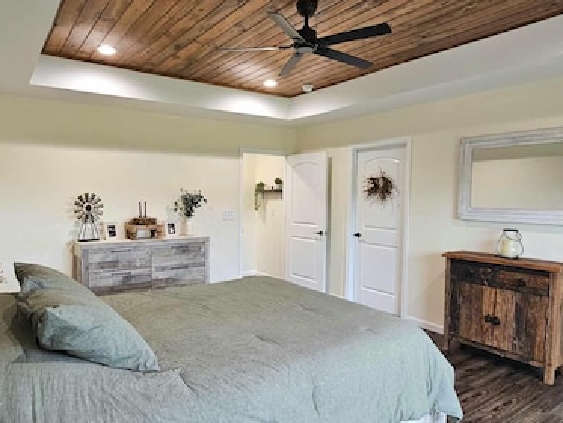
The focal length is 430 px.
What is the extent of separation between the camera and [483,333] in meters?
3.71

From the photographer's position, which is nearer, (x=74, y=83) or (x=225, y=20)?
(x=225, y=20)

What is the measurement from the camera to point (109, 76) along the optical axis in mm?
4073

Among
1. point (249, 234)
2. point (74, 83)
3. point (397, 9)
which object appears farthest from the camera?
point (249, 234)

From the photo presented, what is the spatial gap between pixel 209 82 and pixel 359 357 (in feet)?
11.8

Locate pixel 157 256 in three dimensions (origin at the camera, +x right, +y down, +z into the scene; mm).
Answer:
(-1374, 492, 4616)

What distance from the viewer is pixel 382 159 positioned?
16.8ft

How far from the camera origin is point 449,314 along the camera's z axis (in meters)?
3.95

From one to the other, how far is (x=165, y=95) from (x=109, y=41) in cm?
106

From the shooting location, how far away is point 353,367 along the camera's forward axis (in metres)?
1.96

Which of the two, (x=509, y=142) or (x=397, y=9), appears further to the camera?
(x=509, y=142)

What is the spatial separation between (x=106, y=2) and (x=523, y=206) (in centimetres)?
365

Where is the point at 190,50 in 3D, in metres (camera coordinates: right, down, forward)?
(-0.79, -1.39, 3.66)

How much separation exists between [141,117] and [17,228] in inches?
70.9

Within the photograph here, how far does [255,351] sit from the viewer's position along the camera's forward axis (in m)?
1.90

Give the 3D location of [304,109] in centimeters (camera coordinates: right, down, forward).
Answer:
(26, -123, 525)

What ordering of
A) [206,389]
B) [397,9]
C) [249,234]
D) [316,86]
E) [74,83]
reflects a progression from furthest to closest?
[249,234]
[316,86]
[74,83]
[397,9]
[206,389]

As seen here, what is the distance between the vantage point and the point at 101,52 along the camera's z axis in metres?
3.67

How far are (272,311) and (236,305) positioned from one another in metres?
0.25

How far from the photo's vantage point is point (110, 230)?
15.2 ft

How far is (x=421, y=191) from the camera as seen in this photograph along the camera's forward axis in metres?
4.63

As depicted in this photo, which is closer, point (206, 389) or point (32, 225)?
point (206, 389)

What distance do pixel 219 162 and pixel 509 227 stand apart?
130 inches
